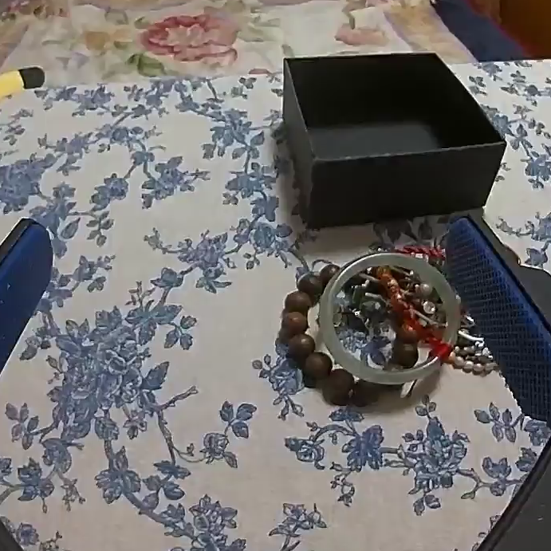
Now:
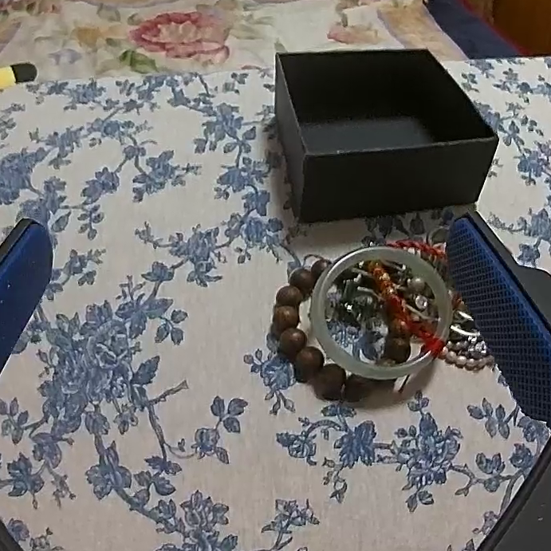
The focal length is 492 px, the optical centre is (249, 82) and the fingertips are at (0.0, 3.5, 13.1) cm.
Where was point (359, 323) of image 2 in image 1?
[367, 328]
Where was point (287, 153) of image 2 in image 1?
[295, 158]
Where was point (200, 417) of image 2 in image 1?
[209, 422]
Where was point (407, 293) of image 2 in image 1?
[415, 298]
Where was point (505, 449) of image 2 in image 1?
[512, 453]
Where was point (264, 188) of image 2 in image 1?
[272, 193]
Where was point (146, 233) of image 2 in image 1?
[155, 239]
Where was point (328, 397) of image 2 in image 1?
[336, 402]
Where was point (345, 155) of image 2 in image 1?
[354, 161]
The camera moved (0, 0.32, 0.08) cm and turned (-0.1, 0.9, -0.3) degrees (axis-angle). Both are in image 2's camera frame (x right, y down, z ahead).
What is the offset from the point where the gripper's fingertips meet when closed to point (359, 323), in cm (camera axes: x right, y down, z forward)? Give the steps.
In image 1: (367, 328)
Lens distortion: too large to triangulate
Estimated depth ≈ 23.4 cm
Right of the camera ≈ 5.8 cm
Down from the camera ≈ 12.8 cm
Offset = (right, down, depth) - fingertips = (5.8, 12.8, 23.4) - (0.0, 3.5, 13.1) = (5.8, 9.3, 10.3) cm
If I closed now, would that point be between the fingertips? no
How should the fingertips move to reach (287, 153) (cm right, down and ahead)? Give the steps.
In image 1: (295, 158)
Lens distortion: small
With the camera's turn undone = (295, 158) rotated by (0.1, -0.9, 0.3) degrees = (287, 157)
Parallax in y = 157 - 153 = 4 px, too small to triangulate
Estimated depth ≈ 33.5 cm
Right of the camera = (x - centre x) * depth / focal length = (287 - 249) * 33.5 / 492 = 2.6 cm
Down from the camera = (y - centre y) * depth / focal length = (153 - 82) * 33.5 / 492 = 4.8 cm
Offset = (right, down, depth) - fingertips = (2.6, 4.8, 33.5) - (0.0, 3.5, 13.1) = (2.6, 1.3, 20.4) cm
If I closed now, would that point be between the fingertips? no
